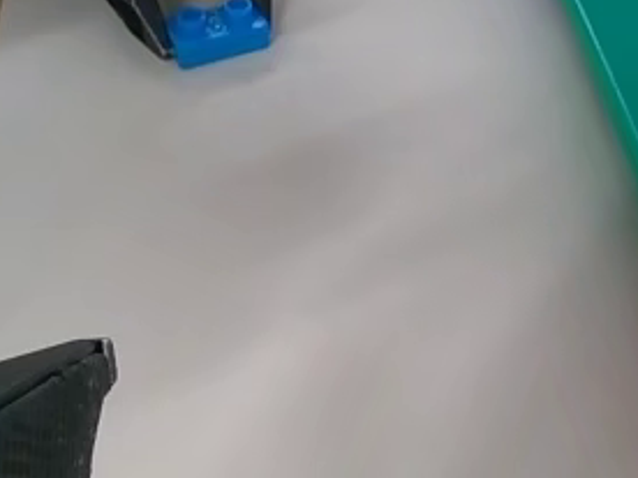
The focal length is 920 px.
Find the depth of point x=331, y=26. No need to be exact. about 33 cm
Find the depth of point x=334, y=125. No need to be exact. about 29 cm
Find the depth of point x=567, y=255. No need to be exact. about 26 cm
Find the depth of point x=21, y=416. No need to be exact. about 8 cm
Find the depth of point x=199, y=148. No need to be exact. about 29 cm
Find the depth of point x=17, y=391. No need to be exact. about 8 cm
